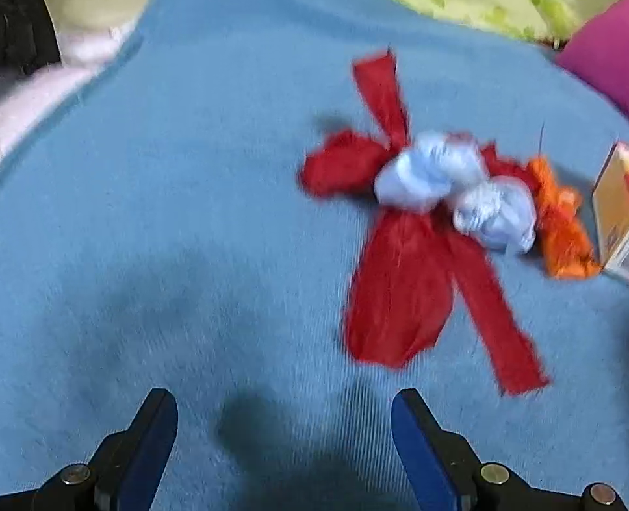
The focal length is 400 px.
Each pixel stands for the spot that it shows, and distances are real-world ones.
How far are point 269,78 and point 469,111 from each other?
167 mm

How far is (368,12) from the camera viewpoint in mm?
441

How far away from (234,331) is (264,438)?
4.6 centimetres

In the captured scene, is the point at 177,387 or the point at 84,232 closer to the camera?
the point at 177,387

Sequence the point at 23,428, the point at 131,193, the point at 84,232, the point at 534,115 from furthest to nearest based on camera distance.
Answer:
1. the point at 534,115
2. the point at 131,193
3. the point at 84,232
4. the point at 23,428

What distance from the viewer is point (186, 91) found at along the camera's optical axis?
0.981ft

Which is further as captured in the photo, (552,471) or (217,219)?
(217,219)

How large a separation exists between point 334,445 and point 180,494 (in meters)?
0.06

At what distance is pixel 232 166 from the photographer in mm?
228

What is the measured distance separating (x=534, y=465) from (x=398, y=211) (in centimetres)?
13.2

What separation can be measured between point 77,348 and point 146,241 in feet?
0.21

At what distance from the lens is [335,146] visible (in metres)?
0.21

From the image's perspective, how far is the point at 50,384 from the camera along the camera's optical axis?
0.13m

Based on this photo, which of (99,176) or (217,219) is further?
(99,176)

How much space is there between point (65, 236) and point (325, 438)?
17.0 centimetres

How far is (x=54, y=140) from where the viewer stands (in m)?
0.26

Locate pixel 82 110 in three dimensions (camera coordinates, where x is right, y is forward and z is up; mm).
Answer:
(-195, 286, 131)

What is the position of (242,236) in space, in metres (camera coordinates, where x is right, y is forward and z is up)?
(-0.035, 0.191, 0.009)

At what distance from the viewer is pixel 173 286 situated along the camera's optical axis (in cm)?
16.9

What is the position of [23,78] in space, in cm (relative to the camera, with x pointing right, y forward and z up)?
(-36.4, 37.6, 24.1)

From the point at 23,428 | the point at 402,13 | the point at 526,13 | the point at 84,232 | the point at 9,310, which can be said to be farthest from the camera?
the point at 526,13

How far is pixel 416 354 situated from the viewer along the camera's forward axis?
152 millimetres

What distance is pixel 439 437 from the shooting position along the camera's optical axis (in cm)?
8.7
